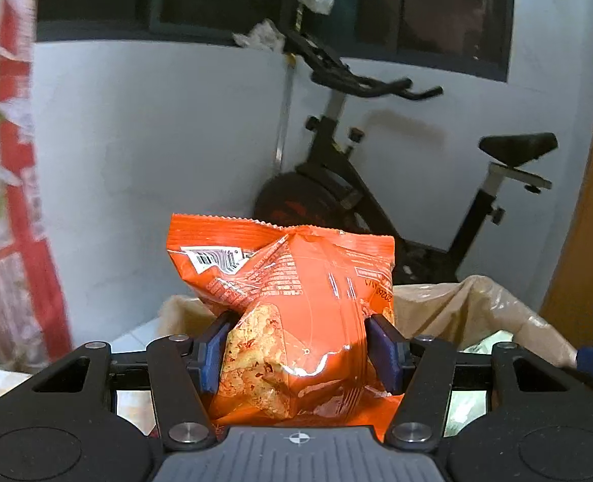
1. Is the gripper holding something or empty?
Holding something
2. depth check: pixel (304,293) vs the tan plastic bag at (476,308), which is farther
the tan plastic bag at (476,308)
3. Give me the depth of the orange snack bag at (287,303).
about 13 cm
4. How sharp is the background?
The background is slightly soft but still easy to make out.
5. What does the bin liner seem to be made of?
Thin tan plastic
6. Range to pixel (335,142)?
about 125 cm
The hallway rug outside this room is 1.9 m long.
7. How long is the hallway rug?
1.9 m
